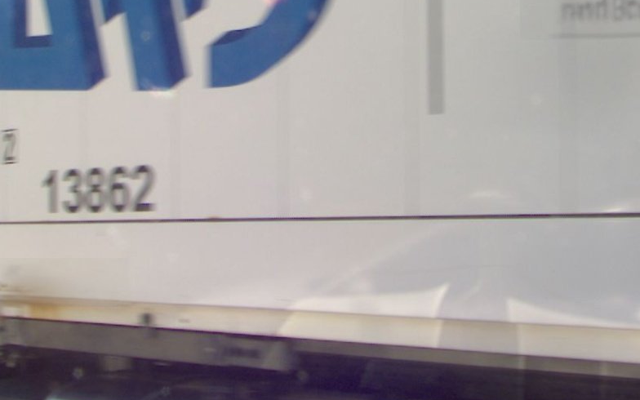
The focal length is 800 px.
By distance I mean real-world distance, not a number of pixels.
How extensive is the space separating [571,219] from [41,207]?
181cm

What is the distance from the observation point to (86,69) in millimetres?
2777

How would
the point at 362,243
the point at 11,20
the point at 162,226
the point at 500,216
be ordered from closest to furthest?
the point at 500,216 < the point at 362,243 < the point at 162,226 < the point at 11,20

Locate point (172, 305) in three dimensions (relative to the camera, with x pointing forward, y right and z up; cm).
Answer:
(257, -48, -33)

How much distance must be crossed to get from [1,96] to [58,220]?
554 millimetres

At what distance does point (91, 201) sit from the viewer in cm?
275

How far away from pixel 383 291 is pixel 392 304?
0.15 feet

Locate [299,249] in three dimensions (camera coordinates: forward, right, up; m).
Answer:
(2.39, -0.07, -0.14)

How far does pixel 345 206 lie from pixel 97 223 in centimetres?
92

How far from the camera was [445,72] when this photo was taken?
2217mm

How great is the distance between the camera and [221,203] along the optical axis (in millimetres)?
2434

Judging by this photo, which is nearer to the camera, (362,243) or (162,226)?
(362,243)

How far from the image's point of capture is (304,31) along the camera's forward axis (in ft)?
7.83

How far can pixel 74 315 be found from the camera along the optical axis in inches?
109

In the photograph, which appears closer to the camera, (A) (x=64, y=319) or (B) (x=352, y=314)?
(B) (x=352, y=314)

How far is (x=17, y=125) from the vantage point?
2924 mm

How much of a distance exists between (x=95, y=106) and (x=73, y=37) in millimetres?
264

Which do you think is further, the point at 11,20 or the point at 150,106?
the point at 11,20

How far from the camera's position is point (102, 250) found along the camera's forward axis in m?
2.73

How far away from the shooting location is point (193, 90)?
2.59 meters

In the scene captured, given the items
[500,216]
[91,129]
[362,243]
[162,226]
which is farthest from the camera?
[91,129]

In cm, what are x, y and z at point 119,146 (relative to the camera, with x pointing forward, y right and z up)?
(266, -68, 17)

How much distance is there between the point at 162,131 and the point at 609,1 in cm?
138
